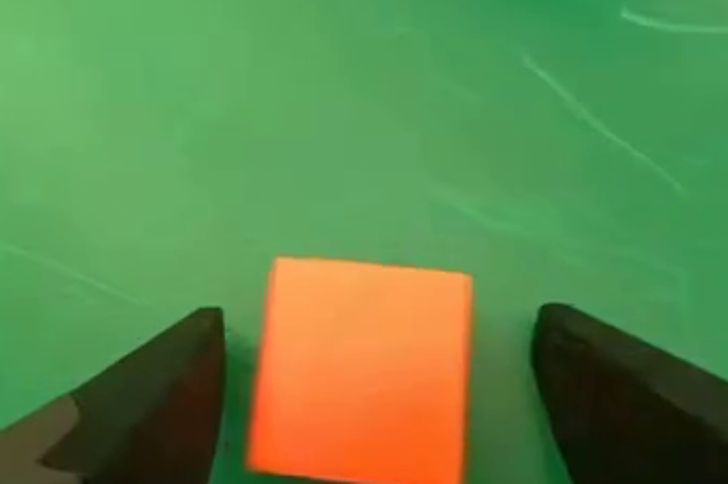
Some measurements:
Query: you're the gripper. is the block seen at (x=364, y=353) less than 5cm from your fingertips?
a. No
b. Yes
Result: b
